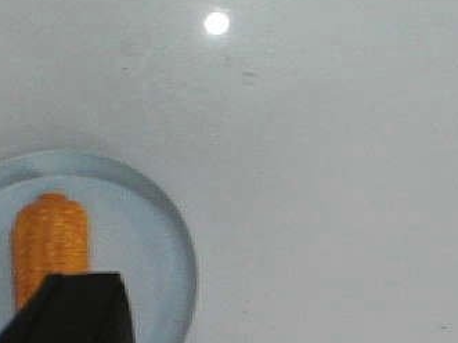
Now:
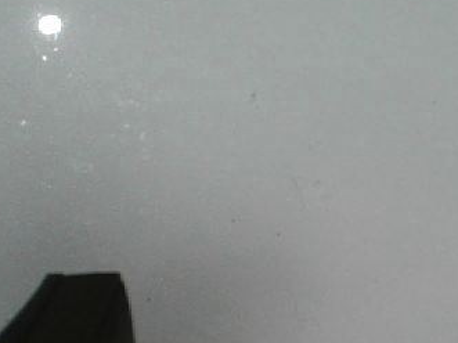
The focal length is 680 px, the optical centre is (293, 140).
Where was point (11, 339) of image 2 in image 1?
on the gripper
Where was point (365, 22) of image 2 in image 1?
out of view
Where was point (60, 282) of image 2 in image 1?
on the gripper
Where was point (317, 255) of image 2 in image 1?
out of view
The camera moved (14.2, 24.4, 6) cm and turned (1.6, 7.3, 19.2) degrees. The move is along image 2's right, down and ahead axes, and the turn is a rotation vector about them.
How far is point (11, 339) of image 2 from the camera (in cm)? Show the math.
Match in image 1: it moves with the camera, so can't triangulate
Depth ≈ 9.3 cm
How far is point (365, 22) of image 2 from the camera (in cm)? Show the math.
Match in image 1: out of view, so can't triangulate
Depth ≈ 42.1 cm
